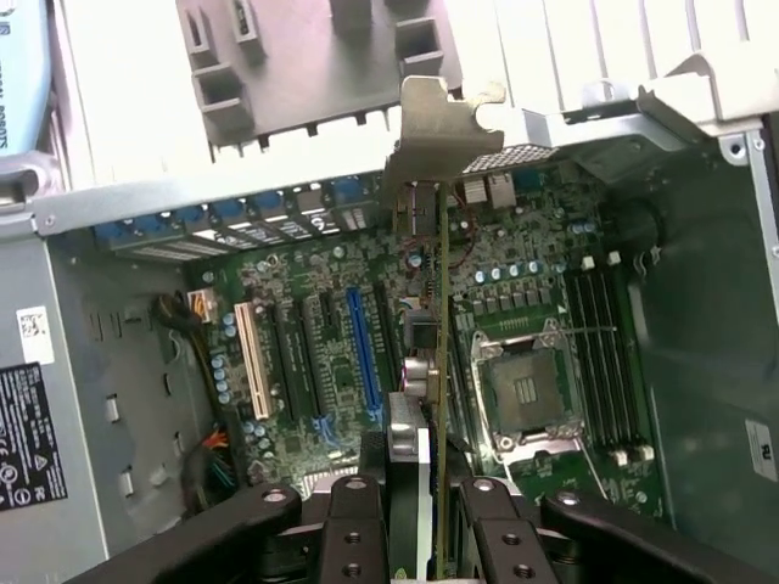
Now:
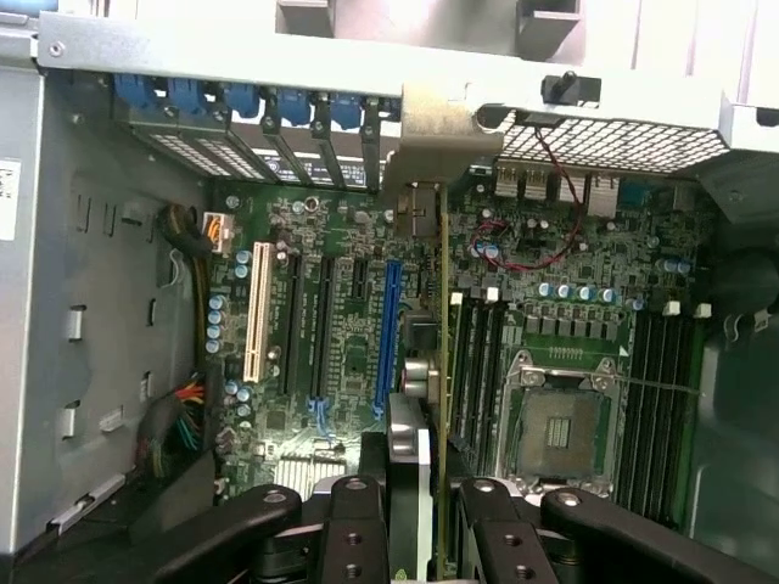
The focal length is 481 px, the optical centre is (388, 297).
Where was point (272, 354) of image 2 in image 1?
[274, 391]
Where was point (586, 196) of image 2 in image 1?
[488, 194]
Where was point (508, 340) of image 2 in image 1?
[463, 326]
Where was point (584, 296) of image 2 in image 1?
[514, 272]
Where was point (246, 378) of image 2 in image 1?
[258, 417]
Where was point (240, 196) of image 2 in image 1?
[213, 270]
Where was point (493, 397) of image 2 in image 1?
[464, 376]
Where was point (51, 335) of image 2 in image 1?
[98, 422]
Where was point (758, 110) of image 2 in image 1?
[564, 114]
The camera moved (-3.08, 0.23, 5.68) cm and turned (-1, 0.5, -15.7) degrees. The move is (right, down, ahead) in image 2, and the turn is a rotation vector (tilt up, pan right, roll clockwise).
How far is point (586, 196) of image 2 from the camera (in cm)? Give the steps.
In image 1: (488, 194)
Lens distortion: small
With the camera's turn undone = (488, 194) rotated by (1, -0.5, 15.7) degrees = (509, 216)
Shift in x = 509 − 586 = -77 px
Pixels from centre = 509 − 388 = 121 px
Depth = (focal length × move right − pixels from centre × move ahead) / shift = (481 × (-3.08) − 121 × 5.68) / (-77) = (-1481.48 − 687.28) / (-77) = -2168.76 / (-77) = 28.2 cm
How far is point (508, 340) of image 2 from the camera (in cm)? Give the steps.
In image 1: (463, 326)
Lens distortion: small
With the camera's turn undone = (463, 326) rotated by (1, -0.5, 15.7) degrees = (449, 336)
Shift in x = 449 − 508 = -59 px
Pixels from centre = 449 − 388 = 61 px
Depth = (focal length × move right − pixels from centre × move ahead) / shift = (481 × (-3.08) − 61 × 5.68) / (-59) = (-1481.48 − 346.48) / (-59) = -1827.96 / (-59) = 31.0 cm
